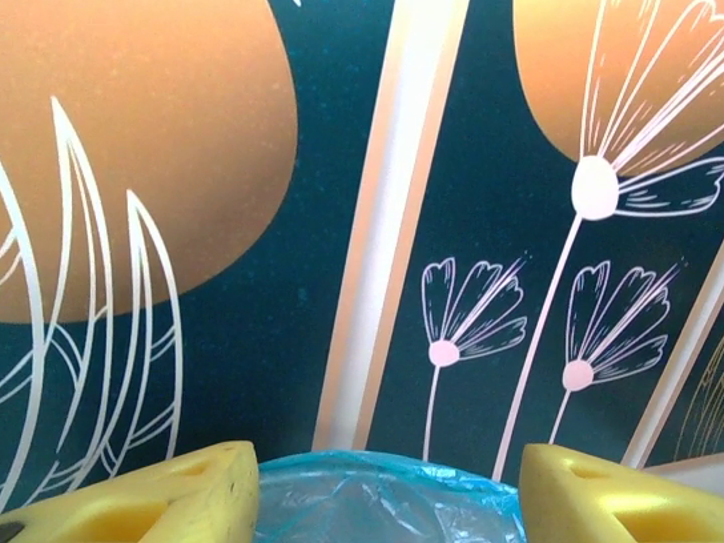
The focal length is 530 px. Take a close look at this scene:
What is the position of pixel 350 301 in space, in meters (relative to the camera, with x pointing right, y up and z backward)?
(-0.007, -0.019, -0.335)

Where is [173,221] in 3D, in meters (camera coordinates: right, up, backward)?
(-0.097, 0.026, -0.276)

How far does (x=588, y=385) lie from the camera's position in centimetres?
46.3

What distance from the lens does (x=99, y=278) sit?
10.80 inches

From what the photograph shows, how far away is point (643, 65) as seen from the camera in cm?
34.1

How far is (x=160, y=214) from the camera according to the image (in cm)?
27.2

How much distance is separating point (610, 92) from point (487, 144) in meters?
0.096

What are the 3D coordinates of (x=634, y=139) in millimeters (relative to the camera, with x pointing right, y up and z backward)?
(192, 94, -364)

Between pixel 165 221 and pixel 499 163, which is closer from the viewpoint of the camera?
pixel 165 221

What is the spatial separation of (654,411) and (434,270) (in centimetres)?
33.7

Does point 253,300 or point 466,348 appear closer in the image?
point 253,300

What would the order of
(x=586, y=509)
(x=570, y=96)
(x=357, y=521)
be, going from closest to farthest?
(x=586, y=509) → (x=357, y=521) → (x=570, y=96)

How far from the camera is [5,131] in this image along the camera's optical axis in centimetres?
23.4

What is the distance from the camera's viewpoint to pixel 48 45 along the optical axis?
0.227 m

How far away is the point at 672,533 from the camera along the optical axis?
2.72 inches

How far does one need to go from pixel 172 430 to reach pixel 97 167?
0.542ft

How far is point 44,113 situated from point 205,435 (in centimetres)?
20.6

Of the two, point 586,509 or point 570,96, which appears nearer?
point 586,509

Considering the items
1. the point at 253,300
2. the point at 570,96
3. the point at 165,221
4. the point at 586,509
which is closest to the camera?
the point at 586,509

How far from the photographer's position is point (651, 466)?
0.566 m

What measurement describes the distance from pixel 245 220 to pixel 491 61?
0.167 m

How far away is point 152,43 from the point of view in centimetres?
24.0

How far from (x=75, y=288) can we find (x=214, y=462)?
227 millimetres
